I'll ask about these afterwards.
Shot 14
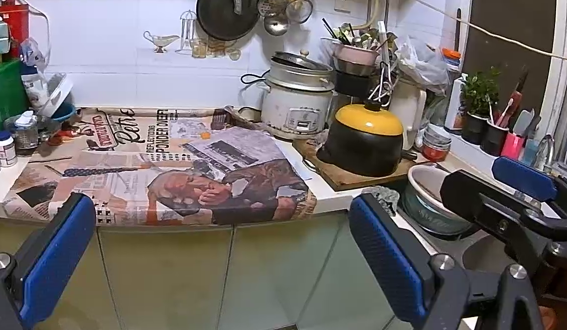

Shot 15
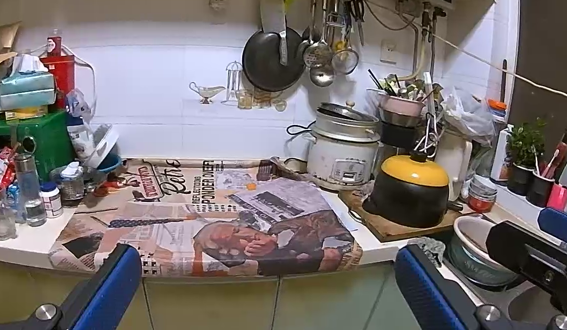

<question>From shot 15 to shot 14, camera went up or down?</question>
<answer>down</answer>
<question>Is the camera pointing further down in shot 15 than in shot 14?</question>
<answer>no</answer>
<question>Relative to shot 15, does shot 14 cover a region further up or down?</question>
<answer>down</answer>
